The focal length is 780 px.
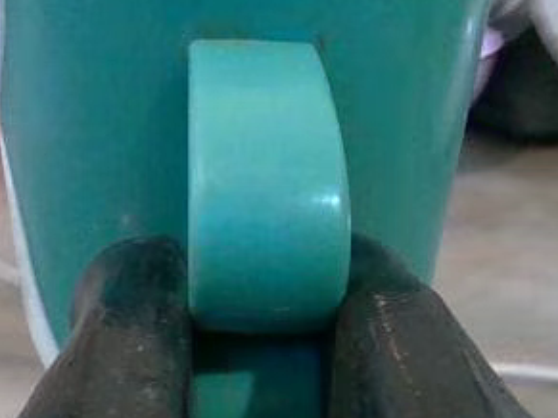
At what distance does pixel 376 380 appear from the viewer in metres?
0.07

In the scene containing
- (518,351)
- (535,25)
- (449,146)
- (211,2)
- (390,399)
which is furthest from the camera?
(535,25)

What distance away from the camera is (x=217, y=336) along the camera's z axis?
0.08m

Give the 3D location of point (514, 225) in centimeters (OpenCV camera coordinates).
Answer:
(10.4, 0.7, 35.3)

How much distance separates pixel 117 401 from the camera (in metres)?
0.06

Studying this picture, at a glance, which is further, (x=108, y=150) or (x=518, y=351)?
(x=518, y=351)

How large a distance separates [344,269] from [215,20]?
3.6 centimetres

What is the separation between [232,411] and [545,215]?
309 mm

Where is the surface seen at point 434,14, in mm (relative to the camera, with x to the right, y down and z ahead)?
(21, -26, 108)

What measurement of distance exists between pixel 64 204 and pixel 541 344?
20.0 centimetres

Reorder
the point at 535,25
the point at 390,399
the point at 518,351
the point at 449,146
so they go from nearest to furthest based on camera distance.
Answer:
the point at 390,399 → the point at 449,146 → the point at 518,351 → the point at 535,25

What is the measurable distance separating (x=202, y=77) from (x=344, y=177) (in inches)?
0.84

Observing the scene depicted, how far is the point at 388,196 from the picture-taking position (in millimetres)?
121

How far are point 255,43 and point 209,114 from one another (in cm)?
1.5

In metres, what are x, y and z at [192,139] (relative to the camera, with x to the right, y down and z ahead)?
(-0.009, -0.007, 0.081)

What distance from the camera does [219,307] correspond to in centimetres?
7.6

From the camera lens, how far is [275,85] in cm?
8.6

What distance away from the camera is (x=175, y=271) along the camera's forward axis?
0.08m

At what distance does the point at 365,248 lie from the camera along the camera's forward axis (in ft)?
0.29

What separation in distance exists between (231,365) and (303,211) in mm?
19

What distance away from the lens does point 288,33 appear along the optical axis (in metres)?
0.10
